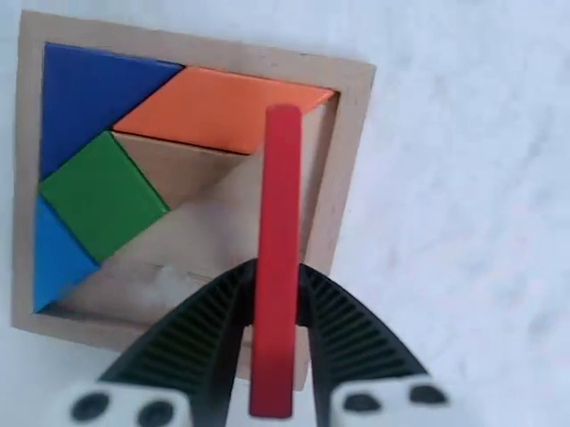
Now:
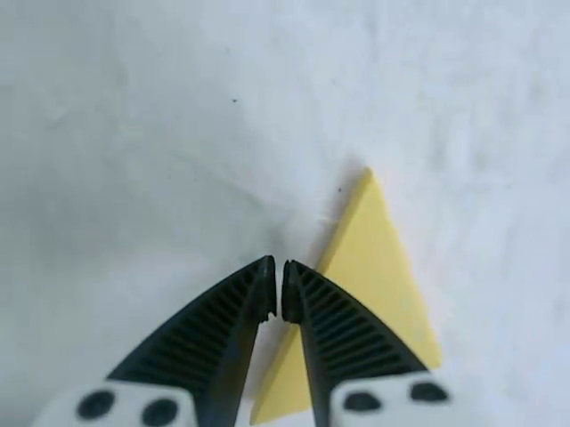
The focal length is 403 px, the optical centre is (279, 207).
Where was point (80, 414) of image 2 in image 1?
on the gripper
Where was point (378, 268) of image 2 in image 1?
out of view
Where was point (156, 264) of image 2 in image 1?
[519, 391]
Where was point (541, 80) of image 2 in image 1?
out of view
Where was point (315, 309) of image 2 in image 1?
on the gripper
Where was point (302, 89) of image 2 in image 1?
out of view
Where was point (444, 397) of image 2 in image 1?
on the gripper
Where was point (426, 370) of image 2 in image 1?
on the gripper
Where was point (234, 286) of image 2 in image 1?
on the gripper
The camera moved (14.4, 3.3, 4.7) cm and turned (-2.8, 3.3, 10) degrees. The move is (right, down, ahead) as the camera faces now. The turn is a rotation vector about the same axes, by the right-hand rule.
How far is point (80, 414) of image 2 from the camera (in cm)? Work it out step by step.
Match in image 1: it moves with the camera, so can't triangulate
Depth ≈ 7.4 cm
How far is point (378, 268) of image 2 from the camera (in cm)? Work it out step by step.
Match in image 1: out of view, so can't triangulate
Depth ≈ 12.5 cm
